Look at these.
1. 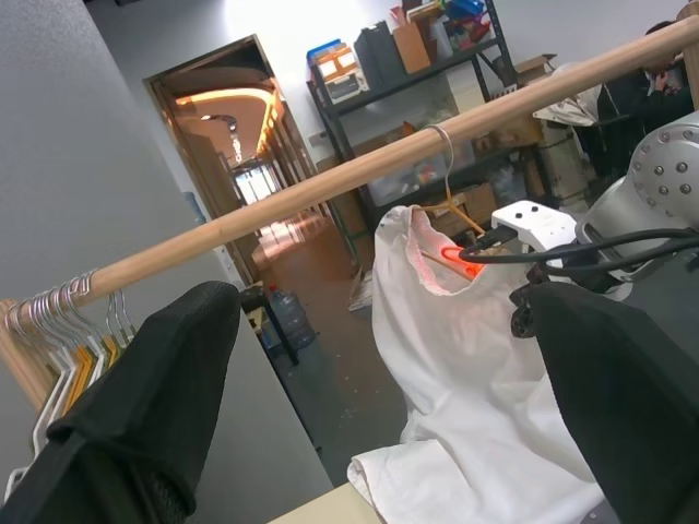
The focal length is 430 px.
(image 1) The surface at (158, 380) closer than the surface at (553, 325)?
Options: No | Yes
Yes
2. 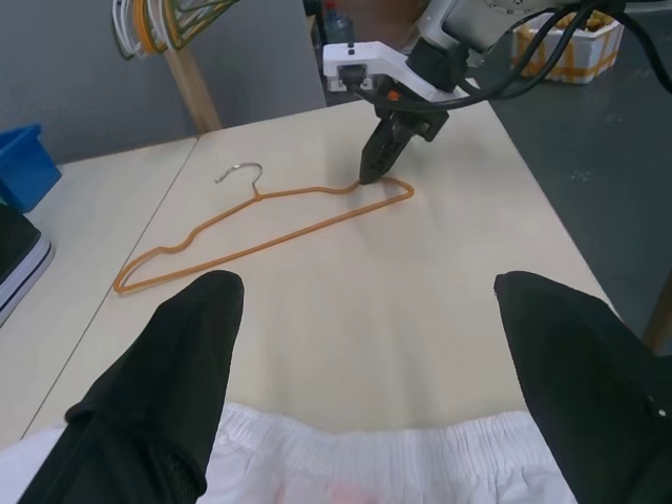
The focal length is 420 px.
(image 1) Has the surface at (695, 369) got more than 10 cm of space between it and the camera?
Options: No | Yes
No
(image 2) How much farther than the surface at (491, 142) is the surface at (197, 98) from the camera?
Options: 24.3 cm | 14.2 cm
14.2 cm
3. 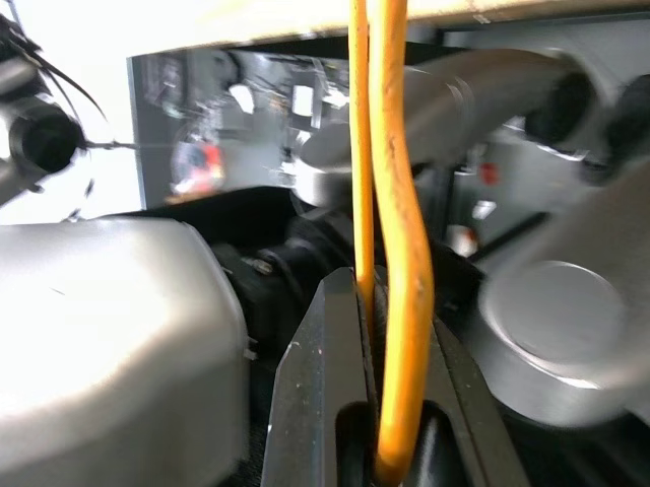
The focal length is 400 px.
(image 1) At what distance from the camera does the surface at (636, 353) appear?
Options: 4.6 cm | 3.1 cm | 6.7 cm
6.7 cm
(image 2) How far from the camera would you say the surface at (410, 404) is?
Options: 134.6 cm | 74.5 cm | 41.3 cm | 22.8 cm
22.8 cm
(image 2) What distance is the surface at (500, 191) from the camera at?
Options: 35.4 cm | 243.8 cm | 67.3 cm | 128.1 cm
35.4 cm
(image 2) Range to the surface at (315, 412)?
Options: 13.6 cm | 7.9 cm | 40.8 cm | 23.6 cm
23.6 cm
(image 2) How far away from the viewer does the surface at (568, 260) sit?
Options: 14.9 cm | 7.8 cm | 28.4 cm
28.4 cm
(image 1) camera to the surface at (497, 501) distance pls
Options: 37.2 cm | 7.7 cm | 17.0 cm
37.2 cm
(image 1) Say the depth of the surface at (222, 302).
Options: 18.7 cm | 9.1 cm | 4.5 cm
9.1 cm
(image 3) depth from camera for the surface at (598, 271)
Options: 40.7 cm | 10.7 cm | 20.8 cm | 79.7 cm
20.8 cm
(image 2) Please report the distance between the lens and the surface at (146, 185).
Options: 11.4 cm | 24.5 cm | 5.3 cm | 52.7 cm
52.7 cm
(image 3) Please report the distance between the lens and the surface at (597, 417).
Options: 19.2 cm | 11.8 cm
19.2 cm
